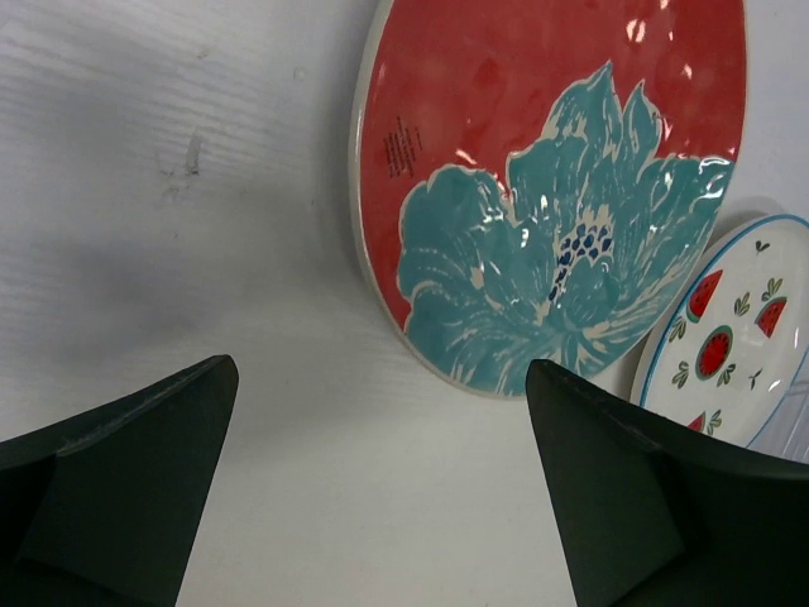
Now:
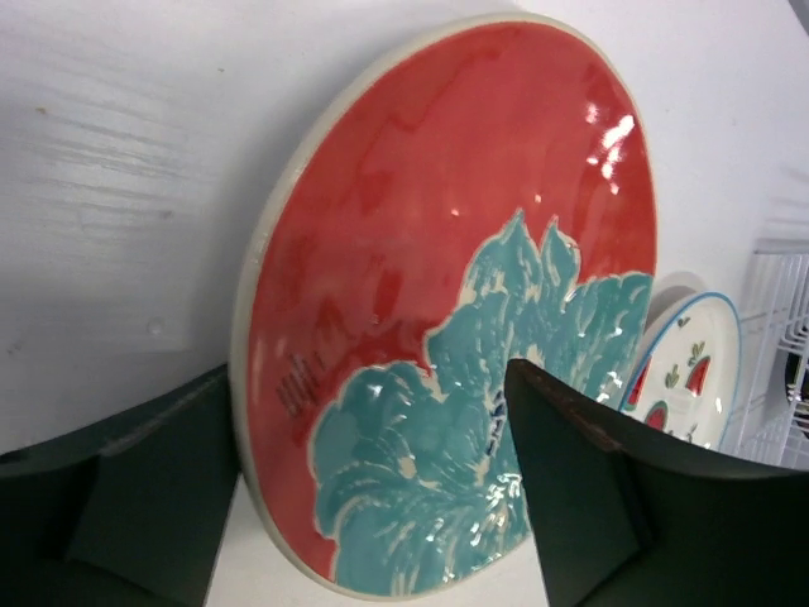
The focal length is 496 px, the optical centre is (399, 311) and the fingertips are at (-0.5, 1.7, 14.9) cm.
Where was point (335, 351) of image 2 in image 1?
[432, 136]
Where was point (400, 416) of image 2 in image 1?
[477, 226]
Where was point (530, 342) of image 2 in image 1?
[602, 200]
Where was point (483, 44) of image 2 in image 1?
out of view
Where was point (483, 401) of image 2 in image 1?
[552, 243]
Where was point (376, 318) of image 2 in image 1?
[468, 119]
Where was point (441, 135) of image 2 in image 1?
out of view
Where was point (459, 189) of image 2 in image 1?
[556, 21]
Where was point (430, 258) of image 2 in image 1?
[522, 80]
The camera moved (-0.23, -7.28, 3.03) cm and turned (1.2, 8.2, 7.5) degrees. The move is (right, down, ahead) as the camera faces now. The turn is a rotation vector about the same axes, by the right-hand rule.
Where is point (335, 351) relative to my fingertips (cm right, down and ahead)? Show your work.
Match in image 1: (432, 136)
Lens distortion: small
With the camera's turn undone = (432, 136) rotated by (-1.2, -8.2, -7.5) degrees = (339, 149)
Parallax in y = 149 - 351 = -202 px
Pixels from centre = 149 - 311 = -162 px
Depth = (focal length * move down - pixels from centre * move ahead) / parallax = (496 * (-7.28) - (-162) * 3.03) / (-202) = (-3610.88 - (-490.86)) / (-202) = -3120.02 / (-202) = 15.4 cm
Right of the camera = (x - centre x) * depth / focal length = (335 - 399) * 15.4 / 496 = -2.0 cm
Down from the camera = (y - centre y) * depth / focal length = (351 - 311) * 15.4 / 496 = 1.2 cm
Offset = (right, down, depth) - fingertips = (-2.0, 1.2, 15.4) - (-0.5, 1.7, 14.9) = (-1.5, -0.5, 0.5) cm
Between the fingers? maybe
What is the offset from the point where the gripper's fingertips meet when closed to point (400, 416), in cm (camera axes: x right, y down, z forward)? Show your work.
Match in image 1: (477, 226)
Lens distortion: small
With the camera's turn undone = (477, 226) rotated by (-1.2, -8.2, -7.5) degrees = (395, 233)
Parallax in y = 233 - 416 = -183 px
Pixels from centre = 233 - 311 = -78 px
Depth = (focal length * move down - pixels from centre * move ahead) / parallax = (496 * (-7.28) - (-78) * 3.03) / (-183) = (-3610.88 - (-236.34)) / (-183) = -3374.54 / (-183) = 18.4 cm
Right of the camera = (x - centre x) * depth / focal length = (400 - 399) * 18.4 / 496 = 0.0 cm
Down from the camera = (y - centre y) * depth / focal length = (416 - 311) * 18.4 / 496 = 3.9 cm
Offset = (right, down, depth) - fingertips = (0.0, 3.9, 18.4) - (-0.5, 1.7, 14.9) = (0.5, 2.2, 3.5) cm
Between the fingers? no
